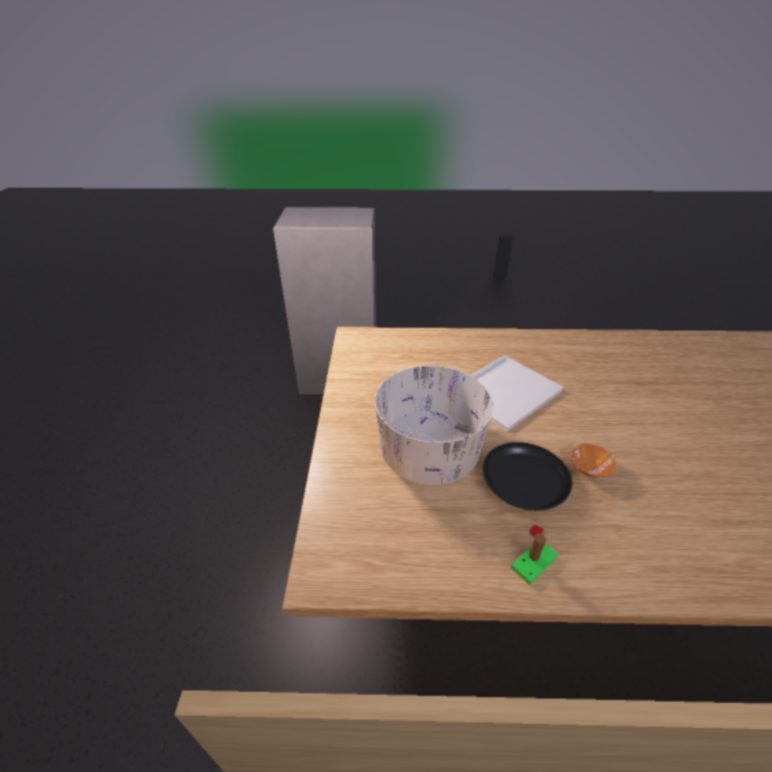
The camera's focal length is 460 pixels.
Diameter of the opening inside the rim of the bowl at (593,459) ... 9.2 cm
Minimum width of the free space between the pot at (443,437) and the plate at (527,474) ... 1.4 cm
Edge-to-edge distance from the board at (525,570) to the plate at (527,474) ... 5.8 cm
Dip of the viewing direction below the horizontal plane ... 39 degrees
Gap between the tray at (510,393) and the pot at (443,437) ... 5.9 cm
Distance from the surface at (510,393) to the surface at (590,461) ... 27.8 cm
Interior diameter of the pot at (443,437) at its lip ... 25.4 cm
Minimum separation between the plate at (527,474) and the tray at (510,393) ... 6.1 cm
